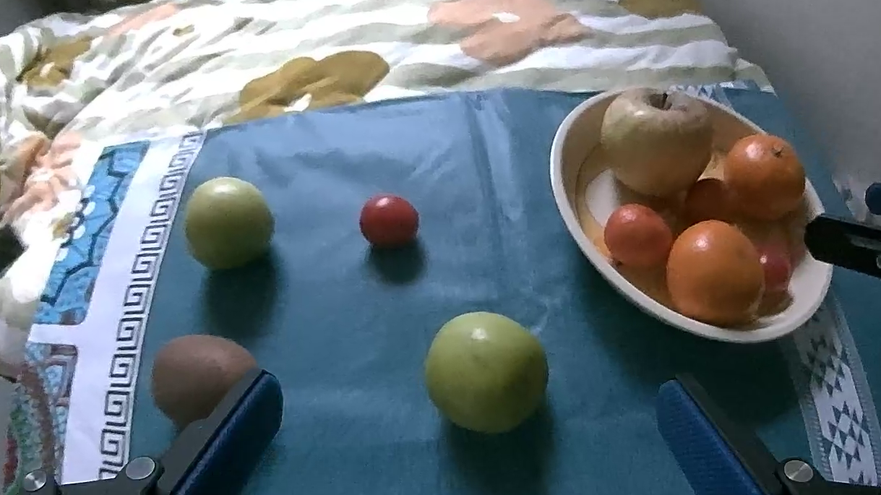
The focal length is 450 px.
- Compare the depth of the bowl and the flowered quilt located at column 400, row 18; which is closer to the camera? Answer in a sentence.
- Between the bowl and the flowered quilt, the one that comes first in depth is the bowl.
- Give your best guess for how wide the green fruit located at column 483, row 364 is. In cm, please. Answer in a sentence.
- Measured across, the green fruit located at column 483, row 364 comes to 5.3 centimeters.
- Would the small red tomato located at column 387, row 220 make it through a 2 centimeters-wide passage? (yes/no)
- no
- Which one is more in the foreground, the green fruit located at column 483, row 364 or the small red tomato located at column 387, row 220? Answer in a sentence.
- Of the green fruit located at column 483, row 364 and the small red tomato located at column 387, row 220, the camera is closer to the green fruit.
